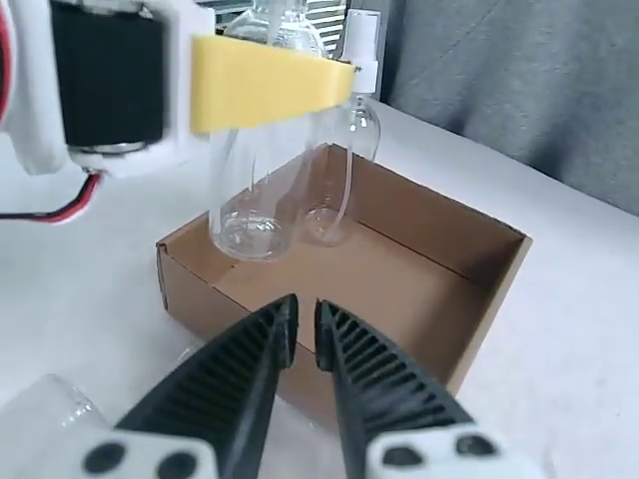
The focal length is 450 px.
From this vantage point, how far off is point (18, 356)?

21.6 cm

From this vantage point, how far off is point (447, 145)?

46.9 cm

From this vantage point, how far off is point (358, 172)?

30.7 cm

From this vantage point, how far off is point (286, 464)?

20.1 cm

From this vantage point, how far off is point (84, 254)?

26.8 cm

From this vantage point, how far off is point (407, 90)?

52.2 cm

